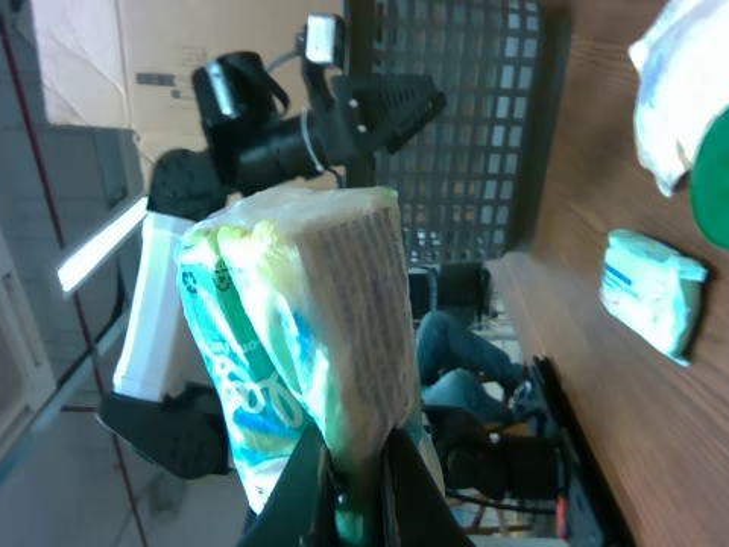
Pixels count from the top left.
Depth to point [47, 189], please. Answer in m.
3.44m
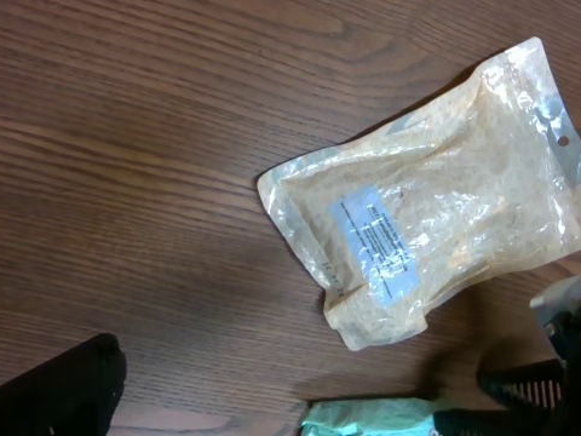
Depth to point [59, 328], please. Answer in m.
0.25m
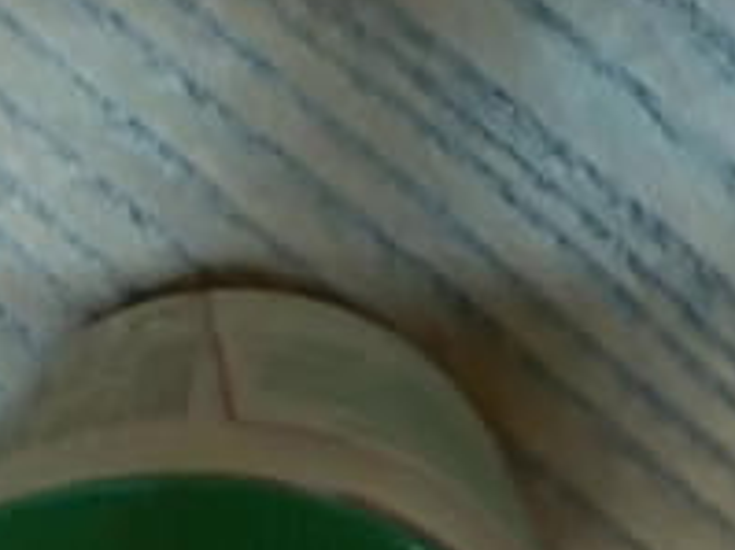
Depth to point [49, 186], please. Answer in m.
0.14m
